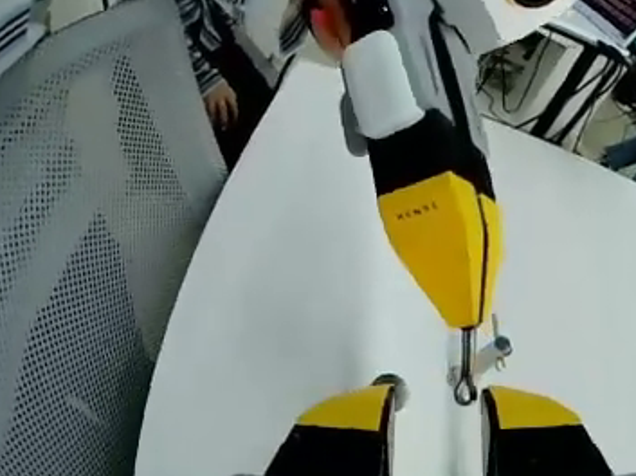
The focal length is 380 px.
**Question:** So how far away from us is the surface at [384, 237] in this picture? (in centimeters)
**Answer:** 31.6 cm

**Question:** For this image, determine the depth of the surface at [318, 253]. (in centimeters)
**Answer:** 29.5 cm

**Question:** Find the depth of the surface at [404, 4]. (in centimeters)
**Answer:** 10.9 cm

**Question:** distance from camera to the surface at [433, 222]? (in centimeters)
**Answer:** 10.3 cm

**Question:** How much is the distance from the surface at [318, 253] to the surface at [613, 276]? (in centimeters)
**Answer:** 32.9 cm

